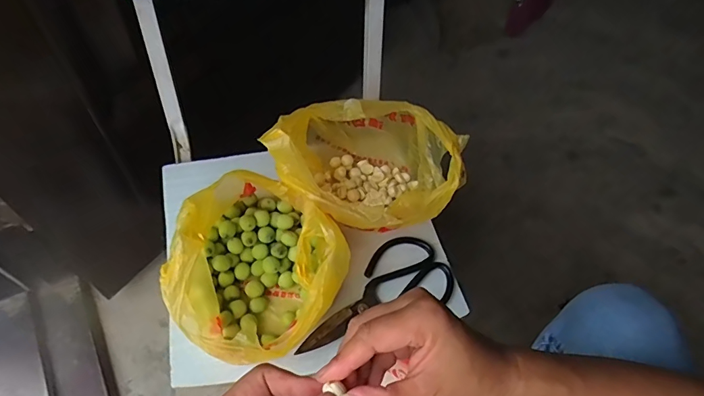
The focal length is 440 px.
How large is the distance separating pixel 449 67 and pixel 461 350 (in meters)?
1.267

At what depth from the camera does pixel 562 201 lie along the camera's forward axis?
1168 millimetres

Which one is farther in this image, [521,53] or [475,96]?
[521,53]

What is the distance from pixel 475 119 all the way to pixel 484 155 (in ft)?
0.467

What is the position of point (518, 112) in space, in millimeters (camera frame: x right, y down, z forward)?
(479, -246, 1260)

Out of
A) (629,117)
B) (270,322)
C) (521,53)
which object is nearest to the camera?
(270,322)

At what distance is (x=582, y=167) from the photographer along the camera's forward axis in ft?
4.325

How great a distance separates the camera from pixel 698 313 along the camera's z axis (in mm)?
1060

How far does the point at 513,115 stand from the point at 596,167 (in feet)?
1.101

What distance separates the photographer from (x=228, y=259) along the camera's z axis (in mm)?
506

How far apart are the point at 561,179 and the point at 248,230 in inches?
38.98

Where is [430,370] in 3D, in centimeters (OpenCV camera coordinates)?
(4.9, 10.8, 27.5)

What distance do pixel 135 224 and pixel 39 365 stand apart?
0.285 meters

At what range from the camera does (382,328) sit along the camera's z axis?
0.276 meters

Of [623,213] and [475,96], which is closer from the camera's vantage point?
[623,213]

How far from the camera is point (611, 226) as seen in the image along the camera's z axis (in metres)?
1.138

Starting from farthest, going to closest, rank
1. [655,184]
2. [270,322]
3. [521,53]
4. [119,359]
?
[521,53]
[655,184]
[119,359]
[270,322]

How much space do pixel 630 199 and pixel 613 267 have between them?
0.824 feet

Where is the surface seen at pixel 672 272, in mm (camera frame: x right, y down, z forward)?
(789, 184, 1079)

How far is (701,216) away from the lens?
118.3 cm

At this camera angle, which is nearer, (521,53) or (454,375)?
(454,375)

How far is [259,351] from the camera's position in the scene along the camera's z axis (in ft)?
1.386

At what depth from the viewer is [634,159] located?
1.402 meters
